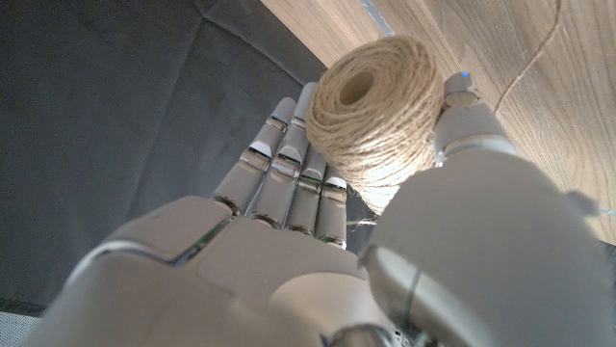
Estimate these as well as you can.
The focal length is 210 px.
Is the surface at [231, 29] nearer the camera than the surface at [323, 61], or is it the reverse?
the surface at [231, 29]
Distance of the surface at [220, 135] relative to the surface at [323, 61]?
32.5cm
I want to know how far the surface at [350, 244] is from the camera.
74.8cm
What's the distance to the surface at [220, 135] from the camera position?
53.9cm
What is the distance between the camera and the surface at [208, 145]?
53.5cm
